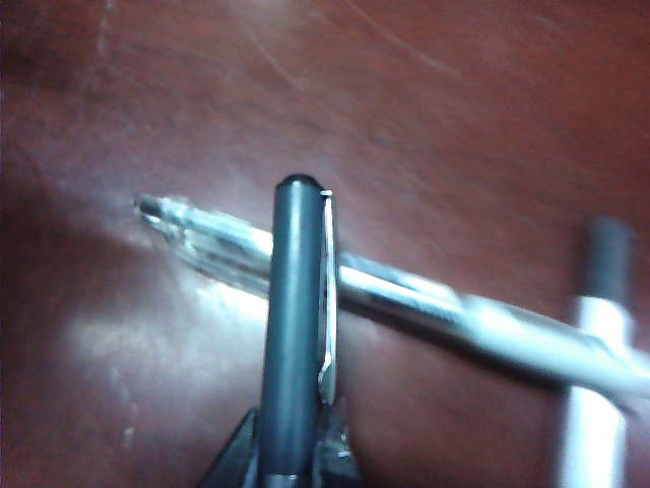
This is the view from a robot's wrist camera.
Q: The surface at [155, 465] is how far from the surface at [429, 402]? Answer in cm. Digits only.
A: 6.9
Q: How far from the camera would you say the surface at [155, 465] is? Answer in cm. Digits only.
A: 11.3
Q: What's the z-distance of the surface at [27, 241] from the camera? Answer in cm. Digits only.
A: 12.6
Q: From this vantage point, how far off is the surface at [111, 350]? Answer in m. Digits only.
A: 0.119
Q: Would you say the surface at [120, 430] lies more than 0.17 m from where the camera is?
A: no
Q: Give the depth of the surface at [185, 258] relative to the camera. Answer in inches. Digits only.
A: 5.0
